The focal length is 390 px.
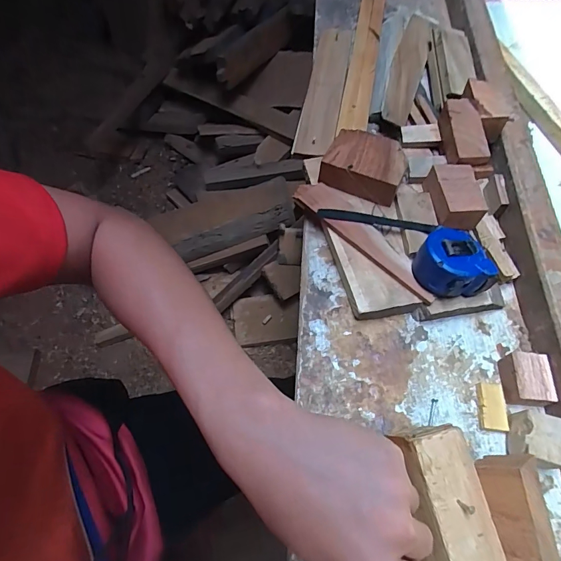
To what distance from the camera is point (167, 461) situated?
65.4 cm

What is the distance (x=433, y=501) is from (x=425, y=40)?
25.56 inches

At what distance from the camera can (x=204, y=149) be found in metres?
1.400

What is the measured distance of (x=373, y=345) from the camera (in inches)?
15.33

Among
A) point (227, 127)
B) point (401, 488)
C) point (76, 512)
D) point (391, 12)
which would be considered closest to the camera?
point (401, 488)

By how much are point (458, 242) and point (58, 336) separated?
1172 millimetres

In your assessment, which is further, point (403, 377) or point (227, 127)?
point (227, 127)

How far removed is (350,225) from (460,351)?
6.78 inches

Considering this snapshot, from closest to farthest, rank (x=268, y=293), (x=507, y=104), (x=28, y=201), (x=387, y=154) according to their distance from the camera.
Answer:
1. (x=28, y=201)
2. (x=387, y=154)
3. (x=507, y=104)
4. (x=268, y=293)

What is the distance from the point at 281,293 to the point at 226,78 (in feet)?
2.468

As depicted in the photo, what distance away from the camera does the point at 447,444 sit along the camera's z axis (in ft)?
0.905

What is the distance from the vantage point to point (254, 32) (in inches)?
53.78

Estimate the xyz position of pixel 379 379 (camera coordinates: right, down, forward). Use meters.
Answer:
(0.096, 0.096, 0.373)

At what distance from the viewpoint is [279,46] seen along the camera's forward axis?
1432 mm

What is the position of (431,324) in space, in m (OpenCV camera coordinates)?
(0.157, 0.046, 0.401)

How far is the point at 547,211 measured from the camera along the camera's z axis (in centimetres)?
42.3

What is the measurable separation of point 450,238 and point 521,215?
0.362ft

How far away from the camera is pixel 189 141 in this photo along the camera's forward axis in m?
1.434

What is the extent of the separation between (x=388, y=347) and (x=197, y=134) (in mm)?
1251

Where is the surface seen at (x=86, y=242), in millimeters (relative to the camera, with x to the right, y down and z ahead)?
(-158, -30, 316)

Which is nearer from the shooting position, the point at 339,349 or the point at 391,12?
the point at 339,349

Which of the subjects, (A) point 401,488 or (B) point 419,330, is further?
(B) point 419,330

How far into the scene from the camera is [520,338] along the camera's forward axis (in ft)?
1.294
